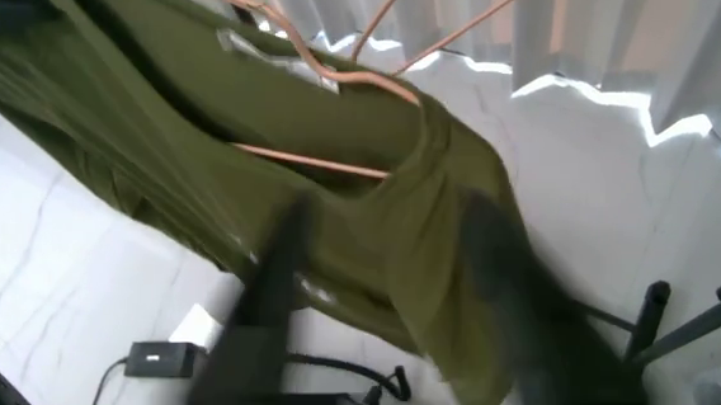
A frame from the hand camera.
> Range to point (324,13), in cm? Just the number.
161.2
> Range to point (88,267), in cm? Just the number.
149.3
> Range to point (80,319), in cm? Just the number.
137.5
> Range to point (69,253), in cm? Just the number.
155.7
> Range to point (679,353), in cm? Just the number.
86.5
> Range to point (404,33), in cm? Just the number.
143.5
